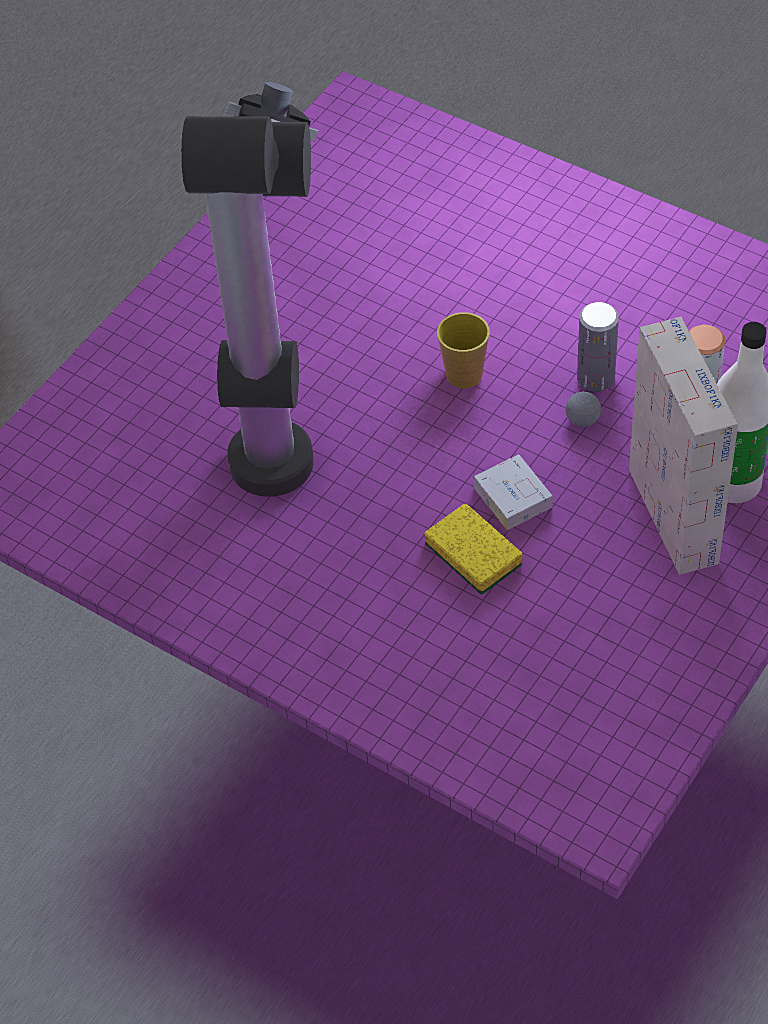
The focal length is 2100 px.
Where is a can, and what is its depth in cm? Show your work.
Position in the image: (597, 346)
Edges: (578, 346), (616, 347)
Size in the image = √((616 − 578)² + (347 − 346)²) = 38 px
Real size ≈ 5.2 cm
Depth = focal length × real size / size in the image = 2100 × 5.2 / 38 = 287.4 cm
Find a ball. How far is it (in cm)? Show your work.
Position in the image: (583, 409)
Edges: (565, 409), (600, 409)
Size in the image = 600 − 565 = 35 px
Real size ≈ 4.8 cm
Depth = focal length × real size / size in the image = 2100 × 4.8 / 35 = 288.0 cm
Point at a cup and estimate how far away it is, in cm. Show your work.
Position in the image: (463, 348)
Edges: (454, 385), (466, 312)
Size in the image = √((466 − 454)² + (385 − 312)²) = 74 px
Real size ≈ 10.4 cm
Depth = focal length × real size / size in the image = 2100 × 10.4 / 74 = 295.1 cm
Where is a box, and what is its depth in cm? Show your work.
Position in the image: (513, 492)
Edges: (494, 467), (532, 517)
Size in the image = √((532 − 494)² + (517 − 467)²) = 63 px
Real size ≈ 8.8 cm
Depth = focal length × real size / size in the image = 2100 × 8.8 / 63 = 293.3 cm
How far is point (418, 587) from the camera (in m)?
2.743
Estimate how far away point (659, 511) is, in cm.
274.7
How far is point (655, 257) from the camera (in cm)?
307.9
